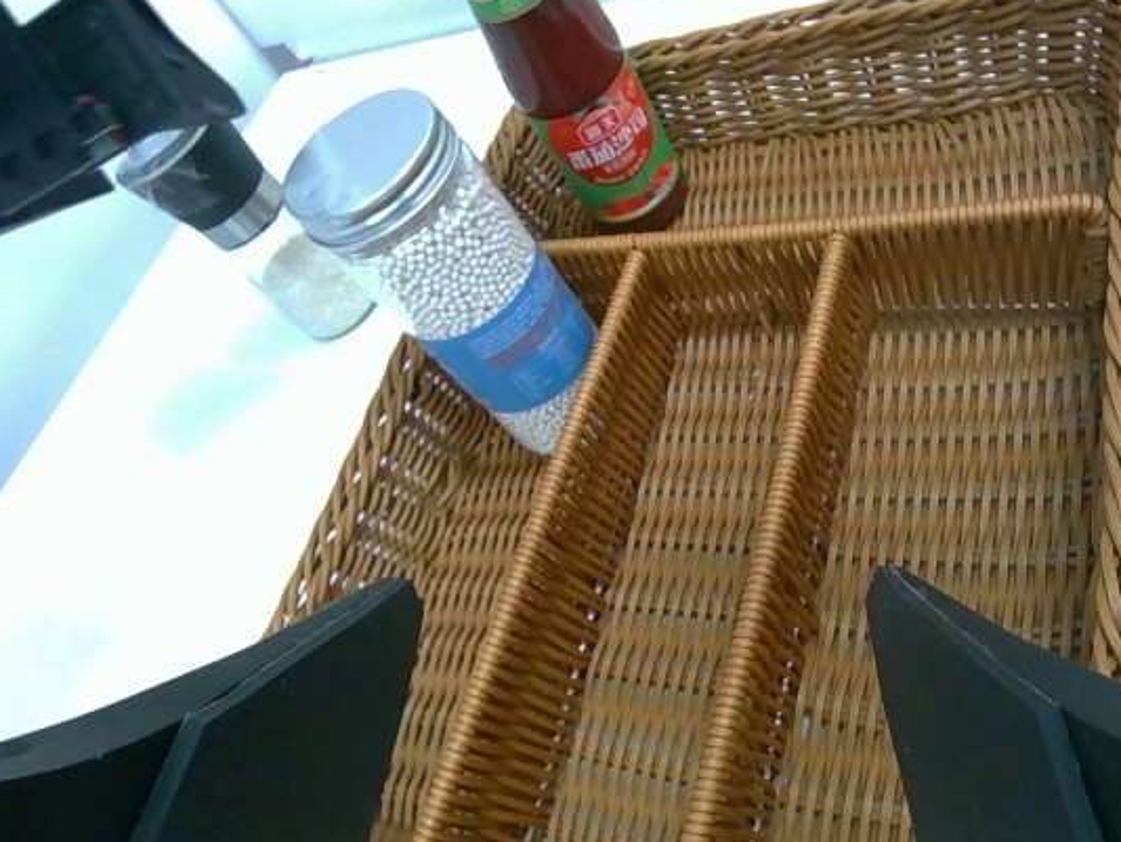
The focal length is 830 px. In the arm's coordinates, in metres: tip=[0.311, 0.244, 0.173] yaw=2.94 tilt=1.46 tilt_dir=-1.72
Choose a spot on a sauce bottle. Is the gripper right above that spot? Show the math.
Sauce bottle: pixel (569, 76)
Spot straight below the gripper: (835, 771)
Gap right in the image ≈ -0.053 m
Gap up in the image ≈ 0.254 m
Image right, in the arm's axes = (cos(yaw), sin(yaw)) = (cos(2.94), sin(2.94)) = (-0.980, 0.200)
Image up, in the arm's axes = (-sin(yaw), cos(yaw)) = (-0.200, -0.980)
Move = gap right * image right + gap up * image up = -0.053 * (-0.980, 0.200) + 0.254 * (-0.200, -0.980) = (0.001, -0.260) m
Target = tip + move = (0.311, 0.244) + (0.001, -0.260) = (0.312, -0.016) m
Length of the move = sqrt(0.001^2 + (-0.260)^2) = 0.260 m
Lined up (within 0.02 m)? 0.260 >= 0.02, so no
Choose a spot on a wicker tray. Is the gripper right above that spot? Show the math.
Wicker tray: pixel (886, 351)
Spot straight below the gripper: (835, 771)
Gap right in the image ≈ 0.040 m
Gap up in the image ≈ 0.153 m
Image right, in the arm's axes = (cos(yaw), sin(yaw)) = (cos(2.94), sin(2.94)) = (-0.980, 0.200)
Image up, in the arm's axes = (-sin(yaw), cos(yaw)) = (-0.200, -0.980)
Move = gap right * image right + gap up * image up = 0.040 * (-0.980, 0.200) + 0.153 * (-0.200, -0.980) = (-0.070, -0.142) m
Target = tip + move = (0.311, 0.244) + (-0.070, -0.142) = (0.241, 0.102) m
Length of the move = sqrt((-0.070)^2 + (-0.142)^2) = 0.158 m
Lined up (within 0.02 m)? 0.158 >= 0.02, so no
